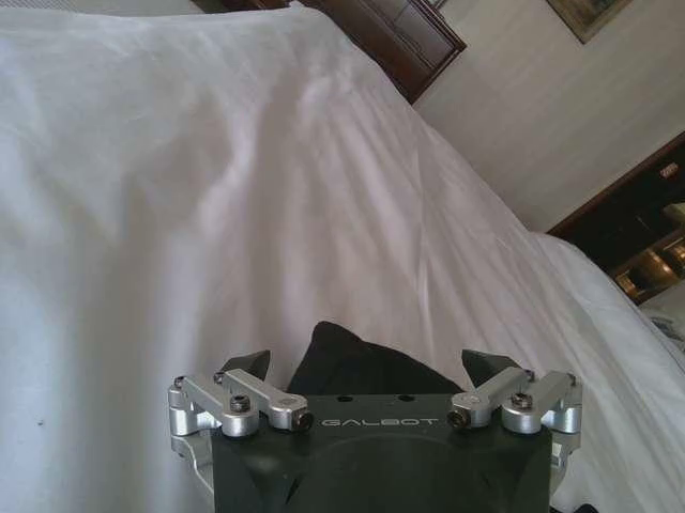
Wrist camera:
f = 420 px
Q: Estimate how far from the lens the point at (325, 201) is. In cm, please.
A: ~40 cm
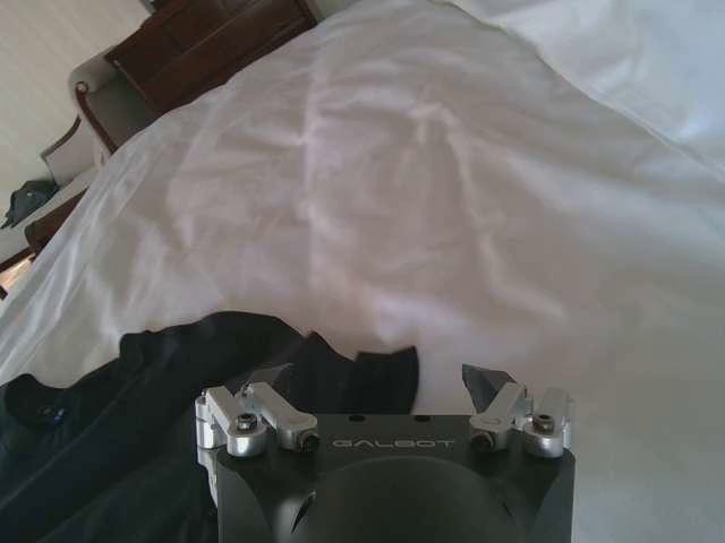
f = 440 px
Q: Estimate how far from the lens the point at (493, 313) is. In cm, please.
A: ~26 cm
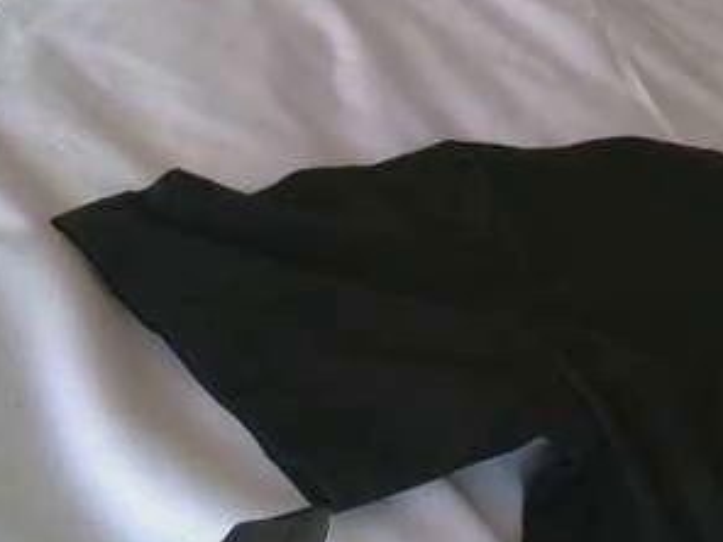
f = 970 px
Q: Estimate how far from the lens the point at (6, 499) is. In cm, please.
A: ~26 cm
